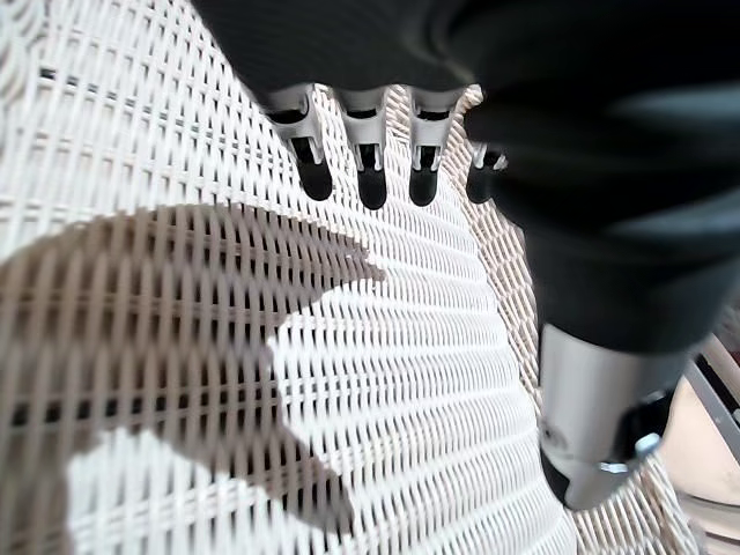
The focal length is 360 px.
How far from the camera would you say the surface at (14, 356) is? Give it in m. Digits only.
0.095
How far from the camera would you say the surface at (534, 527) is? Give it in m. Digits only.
0.219
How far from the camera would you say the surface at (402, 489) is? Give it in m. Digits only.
0.169
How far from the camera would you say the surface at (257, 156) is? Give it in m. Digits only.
0.183
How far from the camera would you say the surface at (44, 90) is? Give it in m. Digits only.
0.122
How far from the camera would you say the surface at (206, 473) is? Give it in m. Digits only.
0.116
